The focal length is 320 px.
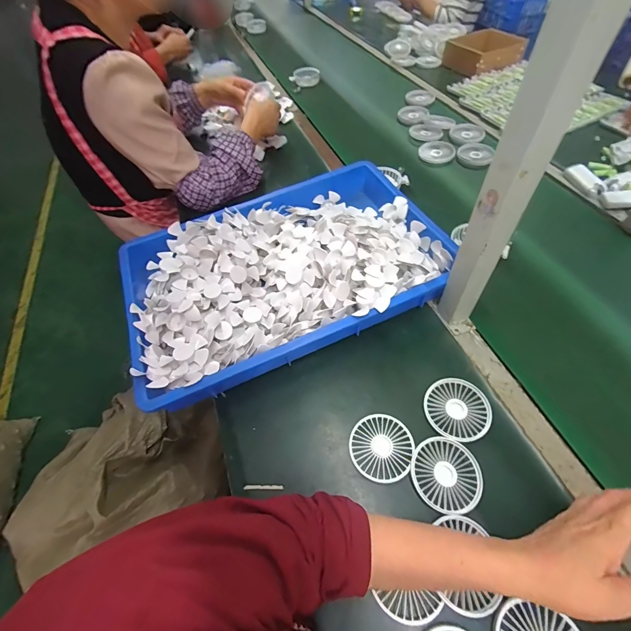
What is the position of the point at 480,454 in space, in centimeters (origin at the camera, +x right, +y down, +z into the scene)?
(22.1, 18.7, 43.0)

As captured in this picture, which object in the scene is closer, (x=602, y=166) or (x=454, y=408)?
(x=454, y=408)

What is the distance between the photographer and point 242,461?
463 millimetres

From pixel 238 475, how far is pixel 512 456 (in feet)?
1.22

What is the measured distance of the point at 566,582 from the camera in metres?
0.26

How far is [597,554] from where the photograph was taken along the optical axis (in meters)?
0.27

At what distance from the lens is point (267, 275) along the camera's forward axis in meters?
0.59

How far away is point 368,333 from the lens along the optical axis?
1.812ft

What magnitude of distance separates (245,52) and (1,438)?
1814 millimetres

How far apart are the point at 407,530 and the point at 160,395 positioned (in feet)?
1.17

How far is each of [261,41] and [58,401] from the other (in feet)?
6.04

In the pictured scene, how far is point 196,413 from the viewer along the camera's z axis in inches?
43.30

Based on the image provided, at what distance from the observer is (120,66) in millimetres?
578

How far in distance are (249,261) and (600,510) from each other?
0.55 m

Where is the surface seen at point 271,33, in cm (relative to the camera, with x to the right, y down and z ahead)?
(-20.4, -132.0, 150.3)

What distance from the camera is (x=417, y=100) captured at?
3.338ft

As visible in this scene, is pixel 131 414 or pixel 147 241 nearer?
pixel 147 241

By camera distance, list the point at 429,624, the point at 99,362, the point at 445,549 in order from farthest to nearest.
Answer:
the point at 99,362 → the point at 429,624 → the point at 445,549

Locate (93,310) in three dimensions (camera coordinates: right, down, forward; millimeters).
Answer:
(-1059, -22, 1533)

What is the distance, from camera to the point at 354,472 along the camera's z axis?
43.3 cm

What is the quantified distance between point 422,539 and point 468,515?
116 millimetres

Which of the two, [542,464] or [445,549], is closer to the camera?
[445,549]

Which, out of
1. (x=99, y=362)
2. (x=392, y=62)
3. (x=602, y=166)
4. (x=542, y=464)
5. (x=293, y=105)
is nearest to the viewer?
(x=542, y=464)
